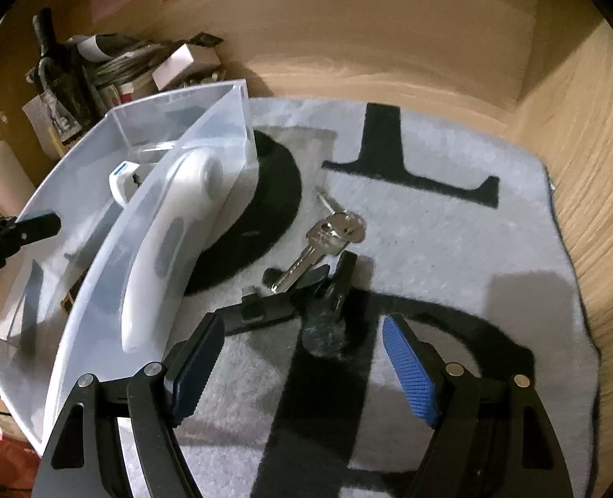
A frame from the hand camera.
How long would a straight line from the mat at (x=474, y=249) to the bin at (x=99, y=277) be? About 21.7 cm.
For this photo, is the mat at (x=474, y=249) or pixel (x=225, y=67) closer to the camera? The mat at (x=474, y=249).
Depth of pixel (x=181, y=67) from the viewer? About 23.4 cm.
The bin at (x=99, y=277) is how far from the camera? About 7.3 cm.
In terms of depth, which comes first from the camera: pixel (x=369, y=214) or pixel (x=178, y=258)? Pixel (x=178, y=258).
